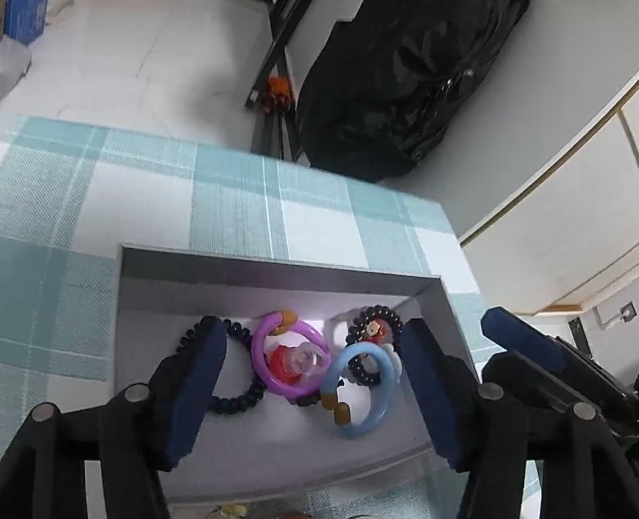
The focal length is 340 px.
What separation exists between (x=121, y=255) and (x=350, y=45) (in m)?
0.486

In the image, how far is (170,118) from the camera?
33.47 inches

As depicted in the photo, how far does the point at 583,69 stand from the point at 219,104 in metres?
0.996

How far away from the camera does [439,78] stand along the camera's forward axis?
1.234 feet

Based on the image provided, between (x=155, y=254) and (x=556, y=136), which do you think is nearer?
(x=155, y=254)

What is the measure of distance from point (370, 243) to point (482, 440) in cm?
23.6

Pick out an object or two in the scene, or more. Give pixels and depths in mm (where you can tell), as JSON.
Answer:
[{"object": "shallow grey cardboard box", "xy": [279, 277], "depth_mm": 163}, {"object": "teal checked bench", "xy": [34, 307], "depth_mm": 131}, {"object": "purple plastic ring bracelet", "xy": [291, 357]}]

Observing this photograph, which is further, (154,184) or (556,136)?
(556,136)

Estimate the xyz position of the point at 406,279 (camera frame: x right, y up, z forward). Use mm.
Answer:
(51, -12, 198)

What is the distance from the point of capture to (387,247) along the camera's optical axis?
30.0 centimetres

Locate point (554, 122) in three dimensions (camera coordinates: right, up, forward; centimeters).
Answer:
(29.4, 16.5, 32.9)

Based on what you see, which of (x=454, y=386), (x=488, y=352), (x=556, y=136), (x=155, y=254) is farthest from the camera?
(x=556, y=136)

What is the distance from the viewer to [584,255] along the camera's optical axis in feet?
2.177

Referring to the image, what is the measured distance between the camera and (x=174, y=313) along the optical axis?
0.172 meters

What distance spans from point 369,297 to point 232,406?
102 mm

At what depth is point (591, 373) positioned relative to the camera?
0.136m

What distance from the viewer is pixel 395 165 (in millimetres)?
476

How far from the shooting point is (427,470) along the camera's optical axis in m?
0.194
